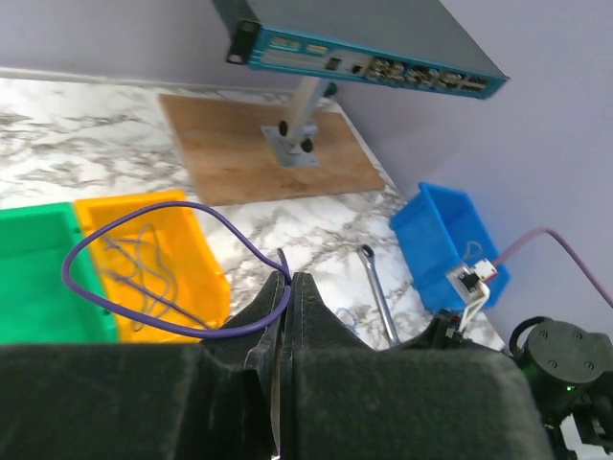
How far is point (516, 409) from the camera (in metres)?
0.03

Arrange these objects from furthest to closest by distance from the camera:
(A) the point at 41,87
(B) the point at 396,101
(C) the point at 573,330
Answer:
(B) the point at 396,101 > (A) the point at 41,87 > (C) the point at 573,330

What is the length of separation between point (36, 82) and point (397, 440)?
0.67m

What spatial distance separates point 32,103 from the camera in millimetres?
499

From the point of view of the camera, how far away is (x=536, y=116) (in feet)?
2.25

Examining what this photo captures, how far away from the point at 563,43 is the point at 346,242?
506 millimetres

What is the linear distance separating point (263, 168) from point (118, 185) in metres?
0.24

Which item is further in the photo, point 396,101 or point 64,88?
point 396,101

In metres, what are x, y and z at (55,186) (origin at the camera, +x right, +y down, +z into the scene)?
(-0.312, -0.059, 0.456)

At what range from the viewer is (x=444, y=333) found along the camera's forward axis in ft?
1.31

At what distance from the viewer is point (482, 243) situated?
75.8 centimetres

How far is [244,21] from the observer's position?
0.31 metres

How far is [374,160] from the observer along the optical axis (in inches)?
35.31

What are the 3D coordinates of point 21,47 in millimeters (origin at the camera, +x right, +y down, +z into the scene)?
(-386, -251, 498)

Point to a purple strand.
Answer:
[144, 216]

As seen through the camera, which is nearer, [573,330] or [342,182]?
[573,330]

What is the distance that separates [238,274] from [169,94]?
35.1 cm

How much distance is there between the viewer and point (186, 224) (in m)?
0.44
